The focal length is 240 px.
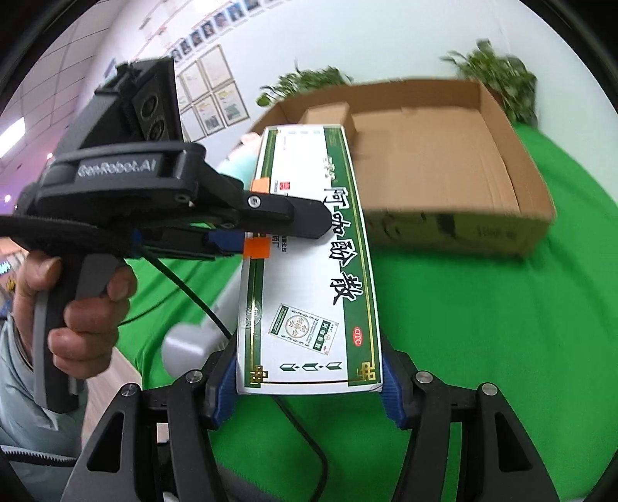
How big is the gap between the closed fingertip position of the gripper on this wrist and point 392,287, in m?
0.128

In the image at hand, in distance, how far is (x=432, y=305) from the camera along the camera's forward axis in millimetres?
202

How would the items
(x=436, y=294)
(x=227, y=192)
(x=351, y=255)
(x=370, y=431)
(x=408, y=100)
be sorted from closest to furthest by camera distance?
(x=227, y=192) → (x=351, y=255) → (x=370, y=431) → (x=436, y=294) → (x=408, y=100)

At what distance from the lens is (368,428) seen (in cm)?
15.5

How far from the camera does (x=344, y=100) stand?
16.43 inches

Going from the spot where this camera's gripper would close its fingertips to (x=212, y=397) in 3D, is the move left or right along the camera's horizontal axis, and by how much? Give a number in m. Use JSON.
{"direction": "left", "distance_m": 0.034}

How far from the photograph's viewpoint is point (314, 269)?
10.7 cm

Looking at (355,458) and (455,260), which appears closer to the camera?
(355,458)

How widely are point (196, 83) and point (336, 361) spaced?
7.017ft

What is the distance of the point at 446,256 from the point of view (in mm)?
229

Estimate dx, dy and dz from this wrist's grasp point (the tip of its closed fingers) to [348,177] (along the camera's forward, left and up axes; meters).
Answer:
(0.001, -0.022, 0.088)

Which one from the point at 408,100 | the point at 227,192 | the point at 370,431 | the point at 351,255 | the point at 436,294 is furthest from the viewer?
the point at 408,100

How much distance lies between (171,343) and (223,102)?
1826 millimetres

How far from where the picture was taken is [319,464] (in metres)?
0.144

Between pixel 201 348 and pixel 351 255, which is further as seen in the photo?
pixel 201 348

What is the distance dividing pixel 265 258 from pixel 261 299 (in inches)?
0.80

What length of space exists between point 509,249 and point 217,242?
11.33 inches

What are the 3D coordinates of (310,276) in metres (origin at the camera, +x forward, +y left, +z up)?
(0.106, -0.001, -0.005)

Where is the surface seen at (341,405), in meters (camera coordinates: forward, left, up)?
(0.176, -0.028, -0.121)

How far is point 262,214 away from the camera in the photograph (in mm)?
92

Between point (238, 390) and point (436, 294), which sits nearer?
point (238, 390)

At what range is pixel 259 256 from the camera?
11.1 centimetres

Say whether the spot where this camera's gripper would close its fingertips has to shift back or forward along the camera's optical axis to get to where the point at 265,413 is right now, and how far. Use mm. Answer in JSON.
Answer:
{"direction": "forward", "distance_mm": 58}

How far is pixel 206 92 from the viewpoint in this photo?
134.5 cm

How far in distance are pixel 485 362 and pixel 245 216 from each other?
0.216m

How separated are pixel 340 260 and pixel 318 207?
0.027 m

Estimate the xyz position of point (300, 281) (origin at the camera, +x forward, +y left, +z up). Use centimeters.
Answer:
(10.5, 0.4, -0.7)
